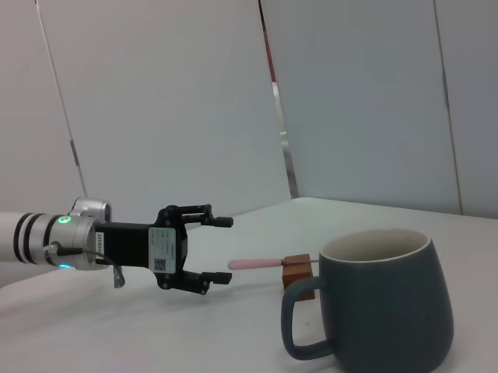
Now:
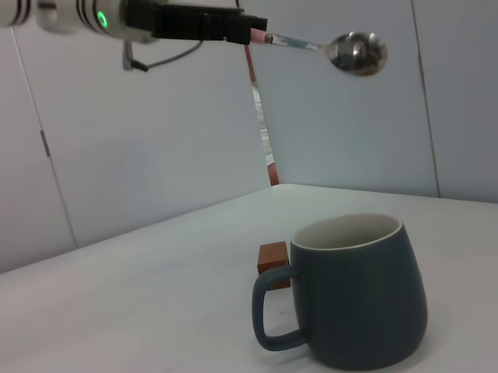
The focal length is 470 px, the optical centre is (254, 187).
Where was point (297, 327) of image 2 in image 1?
[324, 337]
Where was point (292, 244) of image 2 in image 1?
[321, 256]
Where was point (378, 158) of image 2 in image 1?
[400, 174]
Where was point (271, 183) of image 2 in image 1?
[292, 197]
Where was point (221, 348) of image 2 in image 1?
[248, 356]
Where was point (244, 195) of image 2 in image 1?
[265, 207]
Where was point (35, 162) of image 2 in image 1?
[65, 171]
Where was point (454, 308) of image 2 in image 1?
[479, 324]
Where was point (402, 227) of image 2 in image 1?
[431, 242]
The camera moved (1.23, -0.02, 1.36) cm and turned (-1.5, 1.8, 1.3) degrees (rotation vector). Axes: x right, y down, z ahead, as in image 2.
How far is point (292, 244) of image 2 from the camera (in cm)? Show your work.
Match in image 1: (321, 256)
Lens distortion: small
Corrected for the turn = (321, 256) rotated by (1.5, -1.8, -1.3) degrees = (307, 242)
Parallax in x = 307 - 292 = 15 px
Pixels from centre = 307 - 254 = 53 px
Depth = (focal length * move right - pixels from centre * move ahead) / parallax = (470 * 1.23 - 53 * 1.36) / 15 = (578.1 - 72.08) / 15 = 506.02 / 15 = 33.7 cm
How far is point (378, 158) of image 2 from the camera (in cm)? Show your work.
Match in image 1: (400, 174)
Lens distortion: small
Corrected for the turn = (400, 174) rotated by (1.5, -1.8, -1.3) degrees = (384, 159)
Parallax in x = 384 - 378 = 6 px, too small to triangulate
Estimated depth ~ 76.4 cm
